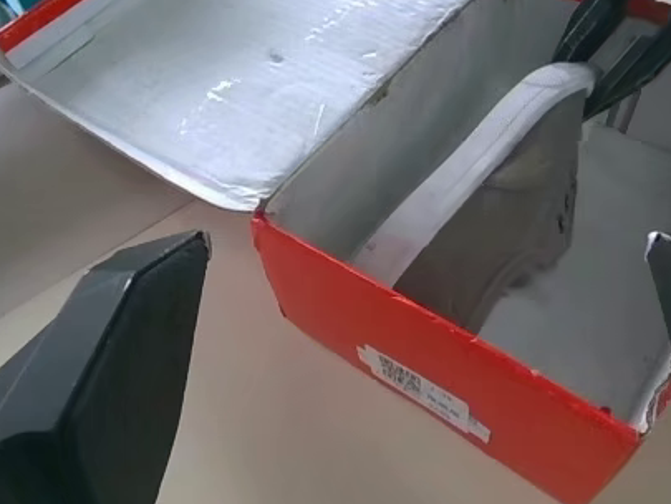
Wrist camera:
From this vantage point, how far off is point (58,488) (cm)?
About 6.9 cm.
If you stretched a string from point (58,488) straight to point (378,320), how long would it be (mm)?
approx 175 mm
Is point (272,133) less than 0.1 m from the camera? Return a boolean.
False
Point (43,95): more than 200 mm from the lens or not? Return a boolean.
True
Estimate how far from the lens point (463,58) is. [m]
Depth: 0.312 m.
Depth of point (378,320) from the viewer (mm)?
238 mm or so.
